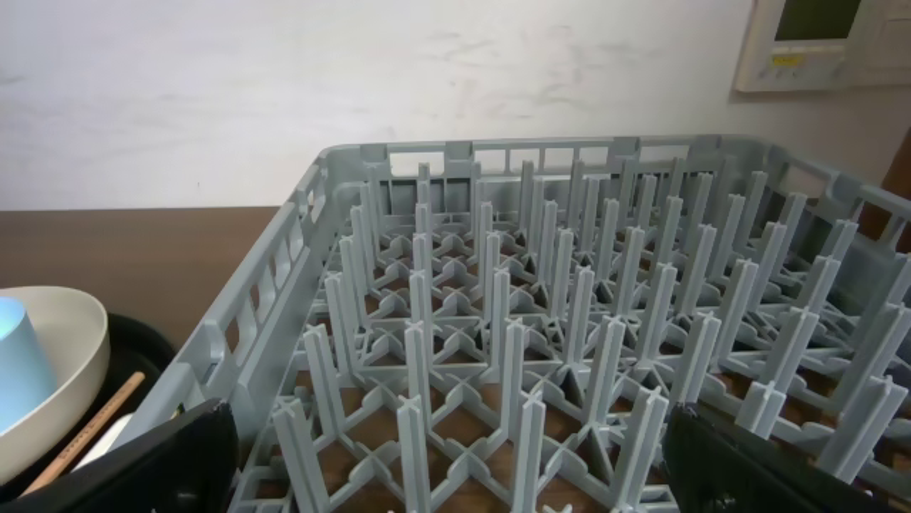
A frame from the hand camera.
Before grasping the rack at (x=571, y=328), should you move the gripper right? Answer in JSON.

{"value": true}

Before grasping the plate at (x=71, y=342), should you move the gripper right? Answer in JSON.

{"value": false}

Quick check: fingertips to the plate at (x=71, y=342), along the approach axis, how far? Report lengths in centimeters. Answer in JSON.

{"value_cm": 19.7}

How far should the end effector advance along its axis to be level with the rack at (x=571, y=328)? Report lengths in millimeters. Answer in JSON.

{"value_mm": 194}

